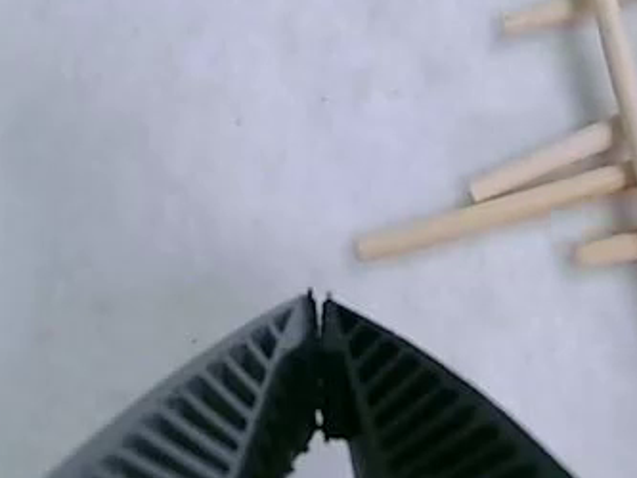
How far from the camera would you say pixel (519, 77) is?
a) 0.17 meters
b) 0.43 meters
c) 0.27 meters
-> a
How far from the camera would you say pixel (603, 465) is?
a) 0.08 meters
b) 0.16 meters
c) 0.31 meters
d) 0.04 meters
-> b
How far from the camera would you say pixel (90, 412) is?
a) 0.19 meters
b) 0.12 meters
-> a
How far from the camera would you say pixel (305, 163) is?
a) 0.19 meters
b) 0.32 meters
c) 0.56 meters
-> a
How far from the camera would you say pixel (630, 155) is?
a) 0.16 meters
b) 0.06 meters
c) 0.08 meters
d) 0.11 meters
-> a
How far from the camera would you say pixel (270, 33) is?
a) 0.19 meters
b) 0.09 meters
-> a
